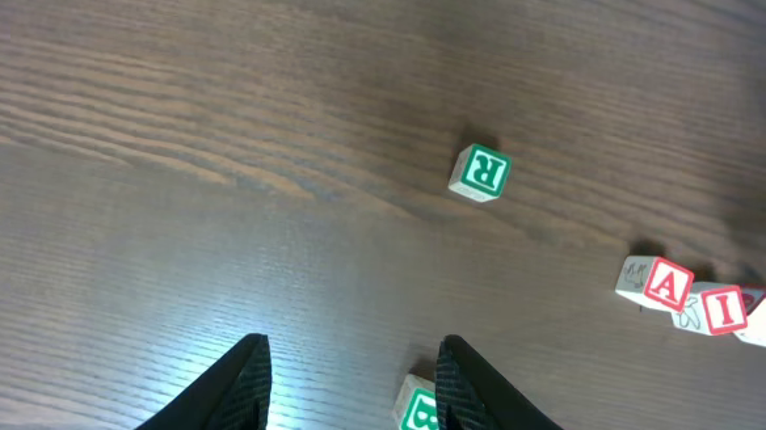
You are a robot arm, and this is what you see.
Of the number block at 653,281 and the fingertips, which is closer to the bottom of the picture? The fingertips
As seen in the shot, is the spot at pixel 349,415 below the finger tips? Yes
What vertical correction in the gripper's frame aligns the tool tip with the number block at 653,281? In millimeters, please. Down by 102 mm
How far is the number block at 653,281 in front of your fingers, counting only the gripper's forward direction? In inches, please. 6.6 in
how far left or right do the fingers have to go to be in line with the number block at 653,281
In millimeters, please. Right by 209 mm
